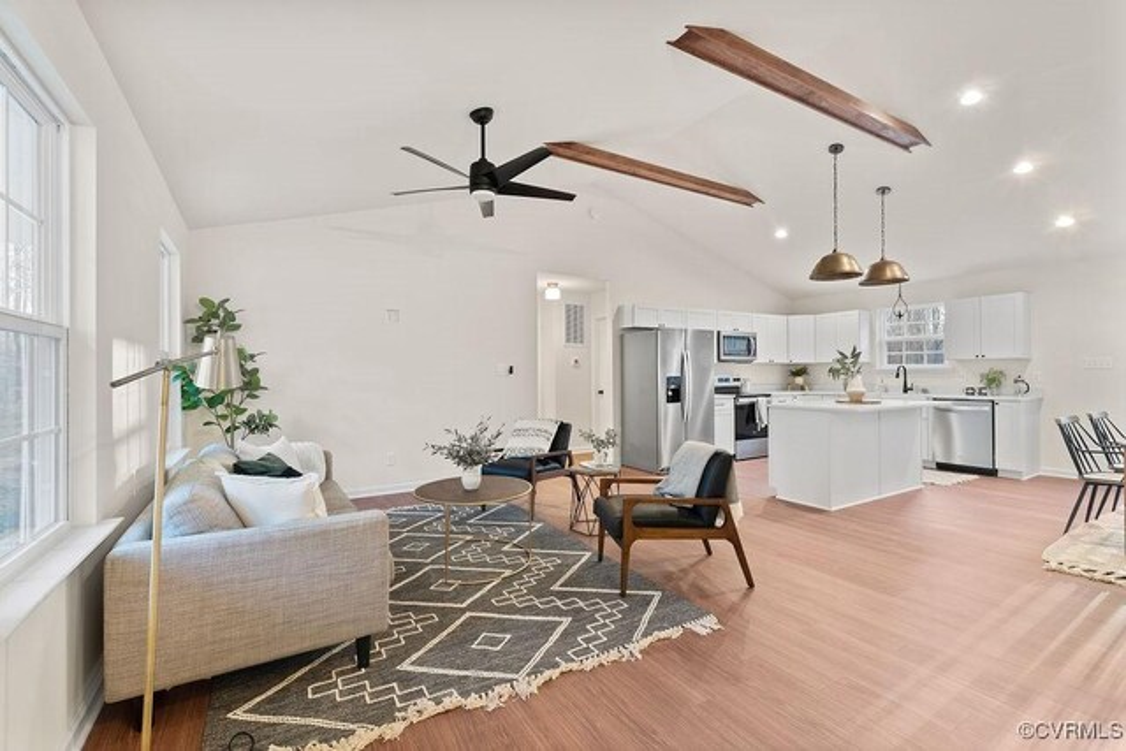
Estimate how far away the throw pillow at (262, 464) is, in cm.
291.8
